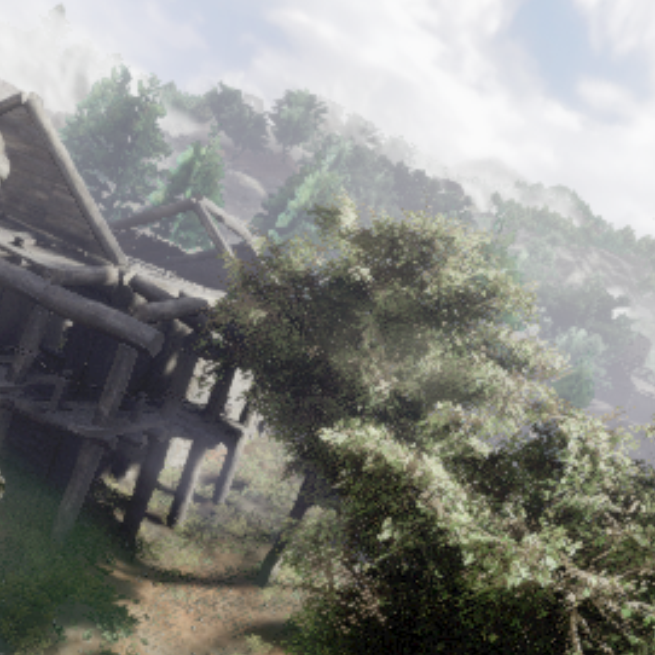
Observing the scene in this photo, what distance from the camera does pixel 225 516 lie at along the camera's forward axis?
21771 mm

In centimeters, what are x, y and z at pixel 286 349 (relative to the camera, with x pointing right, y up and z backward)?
(-78, -51, -1490)

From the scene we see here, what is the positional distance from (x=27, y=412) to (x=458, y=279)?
970 centimetres

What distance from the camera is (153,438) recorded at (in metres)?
17.9

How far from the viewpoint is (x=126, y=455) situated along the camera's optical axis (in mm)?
21138

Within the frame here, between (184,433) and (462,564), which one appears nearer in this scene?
(462,564)

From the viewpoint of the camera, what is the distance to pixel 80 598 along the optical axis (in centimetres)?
1457

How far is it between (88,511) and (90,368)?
3448mm

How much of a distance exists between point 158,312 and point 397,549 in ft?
33.6

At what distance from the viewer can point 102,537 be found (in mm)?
17294

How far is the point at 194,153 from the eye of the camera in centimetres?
4065

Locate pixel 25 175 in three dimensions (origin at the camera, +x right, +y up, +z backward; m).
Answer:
(-7.80, 3.79, -20.62)

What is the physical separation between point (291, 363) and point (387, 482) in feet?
23.1

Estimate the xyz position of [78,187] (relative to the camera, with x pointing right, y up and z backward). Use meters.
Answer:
(-6.25, 3.38, -20.03)

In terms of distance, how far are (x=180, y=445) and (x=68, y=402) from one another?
683 cm

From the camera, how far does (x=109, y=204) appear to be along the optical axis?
155 ft

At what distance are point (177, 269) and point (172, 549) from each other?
58.3 feet

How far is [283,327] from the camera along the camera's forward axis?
49.5 ft

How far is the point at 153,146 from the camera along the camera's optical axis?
47.8 metres
